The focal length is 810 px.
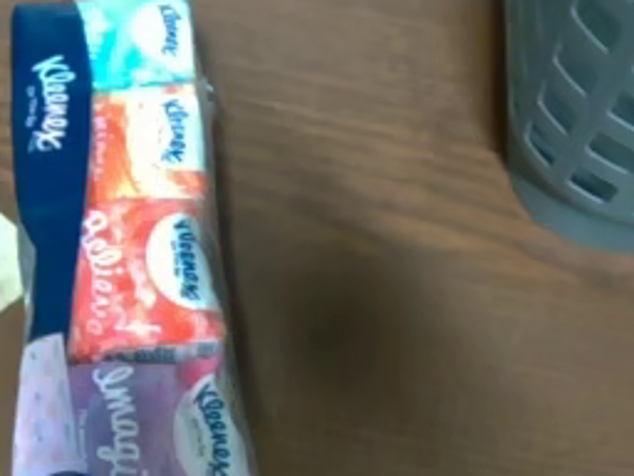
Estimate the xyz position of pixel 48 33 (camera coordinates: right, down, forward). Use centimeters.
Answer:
(-10.6, -8.0, 31.0)

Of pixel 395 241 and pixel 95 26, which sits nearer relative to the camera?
pixel 95 26

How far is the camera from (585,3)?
0.255 meters

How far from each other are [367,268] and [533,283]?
71 millimetres

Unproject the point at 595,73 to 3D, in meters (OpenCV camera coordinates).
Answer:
(0.090, -0.053, 0.264)

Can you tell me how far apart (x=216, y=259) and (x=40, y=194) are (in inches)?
2.51

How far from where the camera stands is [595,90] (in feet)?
0.880

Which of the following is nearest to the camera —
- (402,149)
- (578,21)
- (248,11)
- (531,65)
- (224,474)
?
(224,474)

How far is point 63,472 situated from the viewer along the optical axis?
226 mm

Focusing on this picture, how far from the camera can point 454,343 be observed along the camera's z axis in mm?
326

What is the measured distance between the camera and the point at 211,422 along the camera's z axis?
24.0 cm

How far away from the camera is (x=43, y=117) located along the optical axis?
286 mm

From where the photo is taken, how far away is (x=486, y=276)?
0.343 m

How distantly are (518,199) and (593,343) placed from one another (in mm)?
70

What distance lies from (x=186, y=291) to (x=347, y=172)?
0.129 metres

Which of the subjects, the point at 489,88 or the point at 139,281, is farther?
the point at 489,88

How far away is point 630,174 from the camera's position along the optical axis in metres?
0.287

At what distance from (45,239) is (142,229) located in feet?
0.105

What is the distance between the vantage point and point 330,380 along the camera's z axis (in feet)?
1.021

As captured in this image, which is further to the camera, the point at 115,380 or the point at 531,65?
the point at 531,65

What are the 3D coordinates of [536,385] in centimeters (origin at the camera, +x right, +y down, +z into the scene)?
(8.6, 5.8, 32.1)

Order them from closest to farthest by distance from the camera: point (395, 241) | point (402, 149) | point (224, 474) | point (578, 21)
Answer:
point (224, 474) → point (578, 21) → point (395, 241) → point (402, 149)
